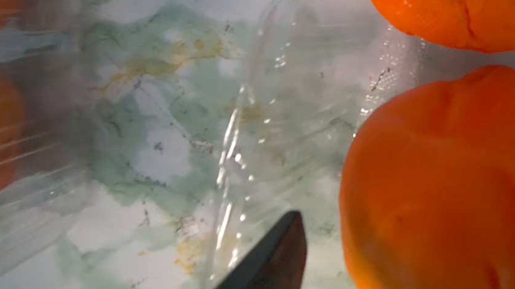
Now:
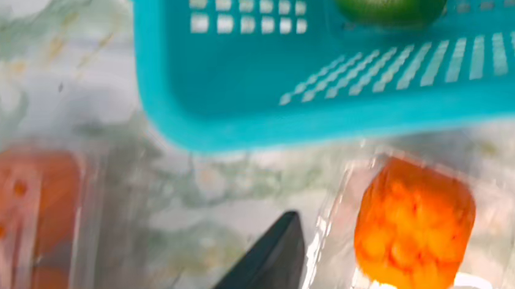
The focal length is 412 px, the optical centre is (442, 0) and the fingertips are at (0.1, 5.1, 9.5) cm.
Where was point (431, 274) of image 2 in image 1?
[498, 3]
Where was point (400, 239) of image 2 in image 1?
out of view
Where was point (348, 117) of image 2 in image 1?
out of view
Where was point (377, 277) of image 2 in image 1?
[406, 17]
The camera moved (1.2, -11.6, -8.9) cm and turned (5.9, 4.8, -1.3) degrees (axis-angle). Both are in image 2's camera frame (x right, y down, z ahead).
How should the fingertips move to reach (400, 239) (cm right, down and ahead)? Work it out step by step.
Match in image 1: out of view, so can't triangulate
Estimated depth ≈ 20.7 cm
Right of the camera ≈ -2.1 cm
Down from the camera ≈ 11.3 cm
From the fingertips = (right, down, depth) - fingertips = (-2.1, 11.3, 20.7) - (0.1, 5.1, 9.5) = (-2.2, 6.2, 11.2) cm
Between the fingers? no
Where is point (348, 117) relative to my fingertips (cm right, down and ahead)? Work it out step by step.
Match in image 1: out of view, so can't triangulate
Estimated depth ≈ 15.9 cm
Right of the camera ≈ -3.6 cm
Down from the camera ≈ 4.2 cm
From the fingertips = (right, down, depth) - fingertips = (-3.6, 4.2, 15.9) - (0.1, 5.1, 9.5) = (-3.7, -0.9, 6.4) cm
Between the fingers? no
